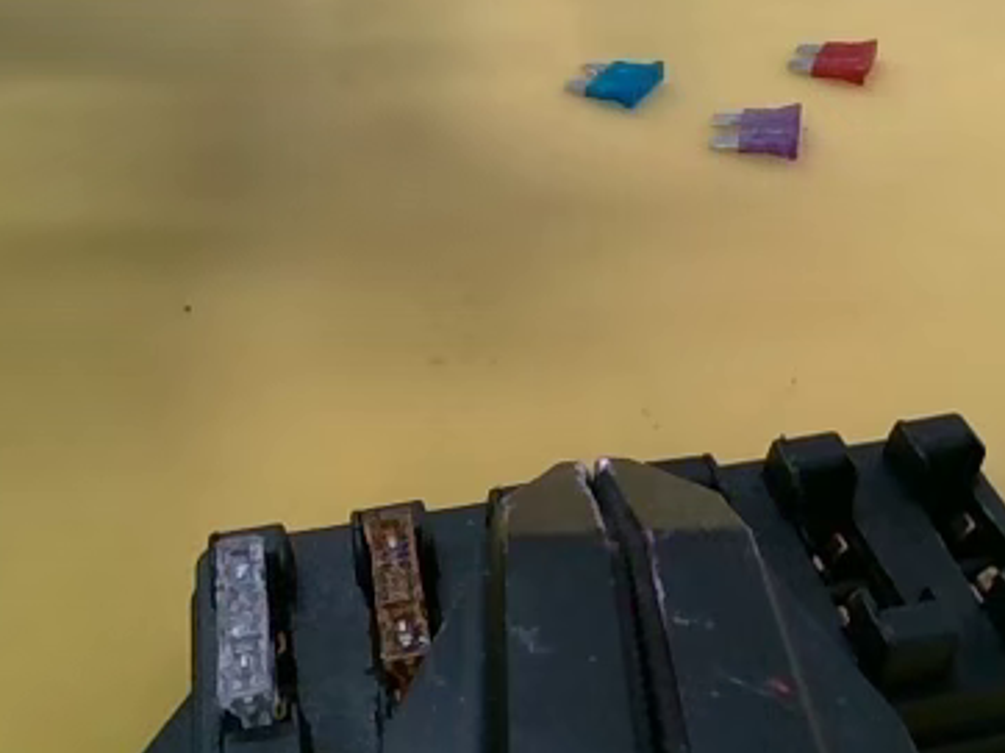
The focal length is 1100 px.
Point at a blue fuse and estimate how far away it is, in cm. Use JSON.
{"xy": [617, 81], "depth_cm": 24.7}
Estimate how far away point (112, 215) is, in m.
0.21
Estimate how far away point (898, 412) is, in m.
0.17
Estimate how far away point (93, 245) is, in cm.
20.2
